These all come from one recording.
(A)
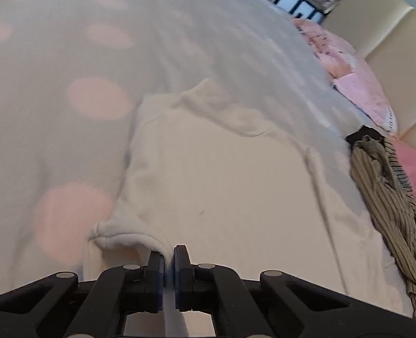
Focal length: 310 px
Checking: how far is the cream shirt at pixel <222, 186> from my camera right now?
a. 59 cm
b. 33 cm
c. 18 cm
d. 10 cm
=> b. 33 cm
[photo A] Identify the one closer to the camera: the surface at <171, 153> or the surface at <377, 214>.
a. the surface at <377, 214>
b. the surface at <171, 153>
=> b. the surface at <171, 153>
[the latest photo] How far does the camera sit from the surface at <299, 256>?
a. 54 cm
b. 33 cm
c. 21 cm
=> b. 33 cm
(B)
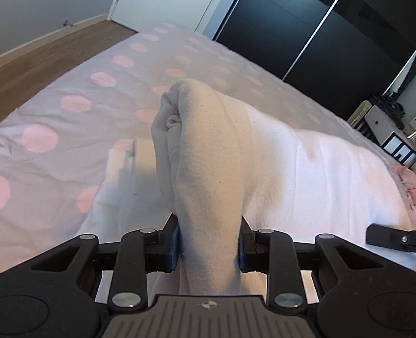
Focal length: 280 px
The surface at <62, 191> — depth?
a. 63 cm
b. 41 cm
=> b. 41 cm
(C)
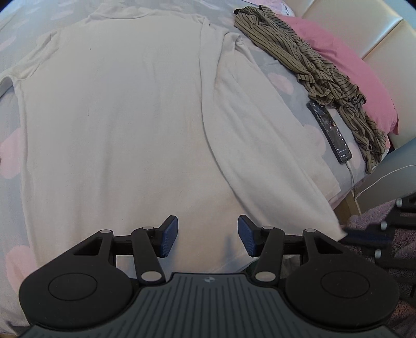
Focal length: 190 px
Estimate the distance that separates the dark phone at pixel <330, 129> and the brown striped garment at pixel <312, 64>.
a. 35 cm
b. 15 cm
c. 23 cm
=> c. 23 cm
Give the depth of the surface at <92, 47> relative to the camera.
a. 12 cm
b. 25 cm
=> b. 25 cm
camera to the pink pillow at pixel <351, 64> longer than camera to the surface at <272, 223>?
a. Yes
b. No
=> a. Yes
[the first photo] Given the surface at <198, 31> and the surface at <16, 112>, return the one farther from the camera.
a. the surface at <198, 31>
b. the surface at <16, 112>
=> a. the surface at <198, 31>
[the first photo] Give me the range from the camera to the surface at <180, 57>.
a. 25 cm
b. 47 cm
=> b. 47 cm
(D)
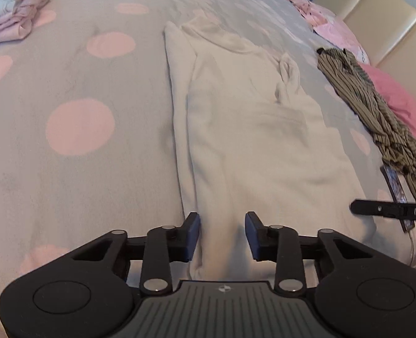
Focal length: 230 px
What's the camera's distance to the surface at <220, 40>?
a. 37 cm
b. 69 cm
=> a. 37 cm
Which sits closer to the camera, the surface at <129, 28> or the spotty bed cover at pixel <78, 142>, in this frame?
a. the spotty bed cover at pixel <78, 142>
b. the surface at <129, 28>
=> a. the spotty bed cover at pixel <78, 142>
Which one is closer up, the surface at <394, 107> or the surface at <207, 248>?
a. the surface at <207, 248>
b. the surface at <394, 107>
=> a. the surface at <207, 248>
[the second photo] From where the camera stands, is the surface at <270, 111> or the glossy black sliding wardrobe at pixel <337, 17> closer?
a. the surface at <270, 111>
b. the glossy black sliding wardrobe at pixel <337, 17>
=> a. the surface at <270, 111>
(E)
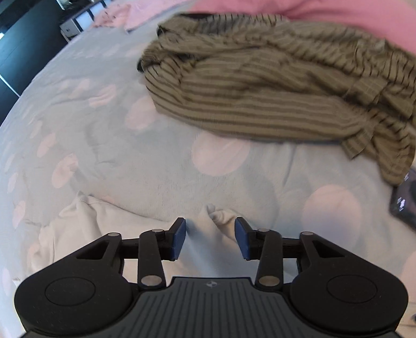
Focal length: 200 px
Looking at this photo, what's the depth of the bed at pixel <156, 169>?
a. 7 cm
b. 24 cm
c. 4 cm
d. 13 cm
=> b. 24 cm
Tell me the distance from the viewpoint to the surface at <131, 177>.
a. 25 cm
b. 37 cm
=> a. 25 cm
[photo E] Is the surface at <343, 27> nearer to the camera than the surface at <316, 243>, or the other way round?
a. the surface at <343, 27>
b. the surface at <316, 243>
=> b. the surface at <316, 243>
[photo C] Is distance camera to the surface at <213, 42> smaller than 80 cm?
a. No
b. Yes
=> b. Yes
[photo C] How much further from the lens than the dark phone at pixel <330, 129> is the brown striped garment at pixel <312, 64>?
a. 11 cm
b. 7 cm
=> b. 7 cm
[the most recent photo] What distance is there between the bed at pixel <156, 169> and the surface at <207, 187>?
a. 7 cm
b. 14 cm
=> a. 7 cm
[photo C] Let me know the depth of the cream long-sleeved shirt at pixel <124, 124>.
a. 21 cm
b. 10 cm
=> a. 21 cm
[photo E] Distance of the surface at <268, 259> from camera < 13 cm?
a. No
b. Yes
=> b. Yes
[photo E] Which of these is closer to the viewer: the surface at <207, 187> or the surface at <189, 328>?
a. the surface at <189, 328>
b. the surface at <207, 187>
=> a. the surface at <189, 328>
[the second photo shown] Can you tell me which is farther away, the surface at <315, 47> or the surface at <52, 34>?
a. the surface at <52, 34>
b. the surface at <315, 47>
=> b. the surface at <315, 47>
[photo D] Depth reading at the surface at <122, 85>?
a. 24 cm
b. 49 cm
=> a. 24 cm
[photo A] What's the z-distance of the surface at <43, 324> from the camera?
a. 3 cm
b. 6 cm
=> b. 6 cm
